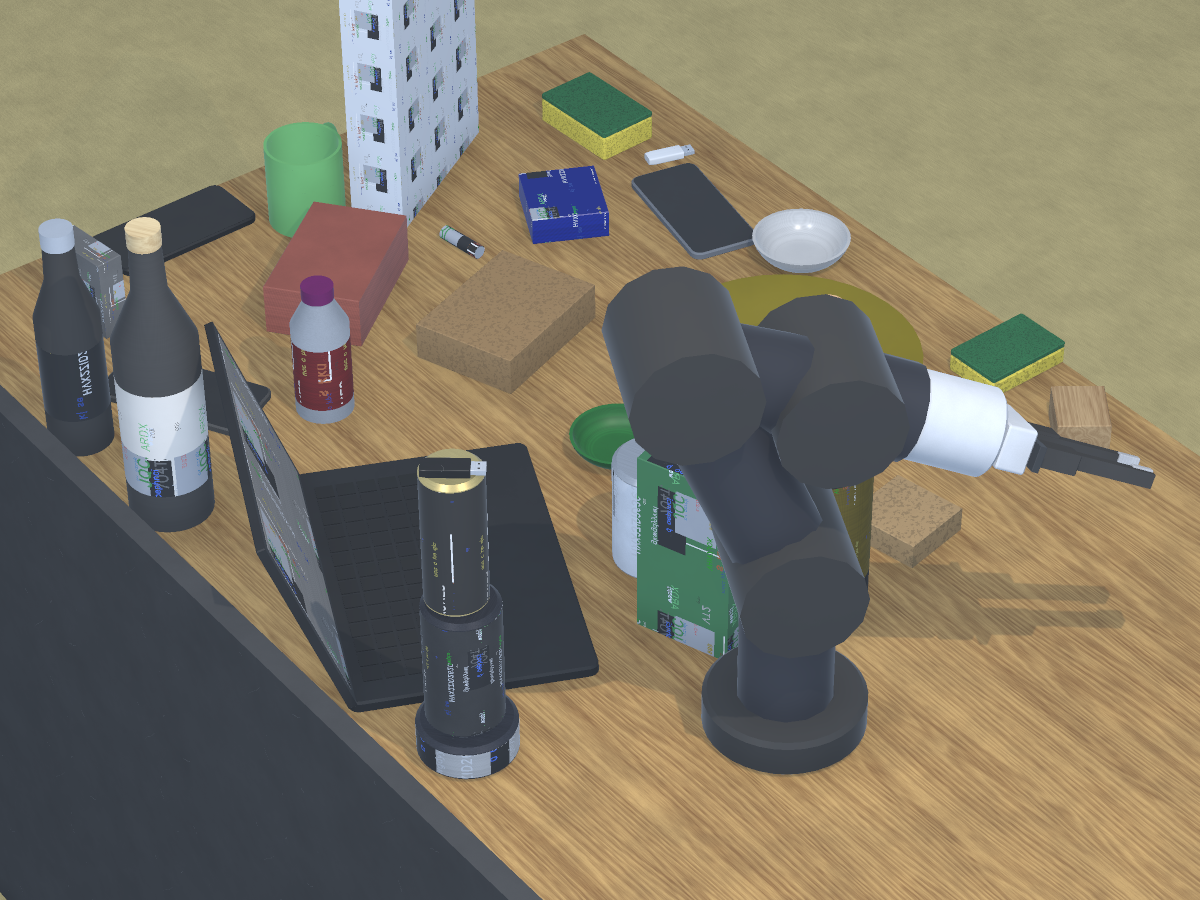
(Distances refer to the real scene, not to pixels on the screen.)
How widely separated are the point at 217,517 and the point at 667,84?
1818mm

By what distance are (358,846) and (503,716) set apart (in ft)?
0.540

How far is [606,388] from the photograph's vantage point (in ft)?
10.769

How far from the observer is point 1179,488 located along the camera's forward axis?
316.1 centimetres

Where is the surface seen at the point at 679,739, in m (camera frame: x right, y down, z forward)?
(0.065, 0.238, 2.910)

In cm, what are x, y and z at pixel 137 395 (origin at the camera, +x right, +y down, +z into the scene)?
(-39.6, -4.7, 303.2)

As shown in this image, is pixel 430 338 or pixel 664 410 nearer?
pixel 664 410

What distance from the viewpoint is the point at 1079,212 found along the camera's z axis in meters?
4.569

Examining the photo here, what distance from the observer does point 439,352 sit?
3.300 meters

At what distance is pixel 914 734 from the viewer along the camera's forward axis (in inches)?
114.67

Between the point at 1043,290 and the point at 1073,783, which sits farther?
the point at 1043,290

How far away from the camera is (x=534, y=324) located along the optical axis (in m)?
3.295

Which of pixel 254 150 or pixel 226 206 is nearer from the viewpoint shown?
pixel 226 206

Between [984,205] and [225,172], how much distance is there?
3.263ft

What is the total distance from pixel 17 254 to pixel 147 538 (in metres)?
1.646

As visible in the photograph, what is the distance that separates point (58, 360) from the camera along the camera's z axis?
3.141 metres

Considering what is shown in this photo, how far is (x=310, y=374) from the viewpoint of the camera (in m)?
3.210
